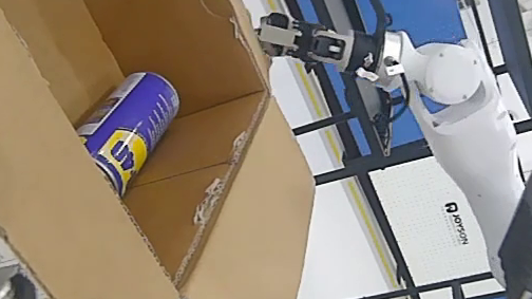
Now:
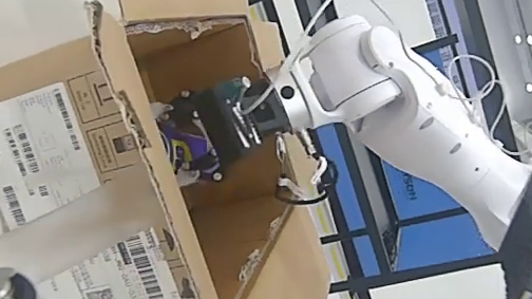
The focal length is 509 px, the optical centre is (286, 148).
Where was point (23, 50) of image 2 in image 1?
out of view
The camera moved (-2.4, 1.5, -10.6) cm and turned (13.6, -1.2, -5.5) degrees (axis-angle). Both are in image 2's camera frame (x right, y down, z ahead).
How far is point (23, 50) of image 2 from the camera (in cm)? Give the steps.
Match in image 1: out of view, so can't triangulate
Depth by eye ≈ 46.8 cm
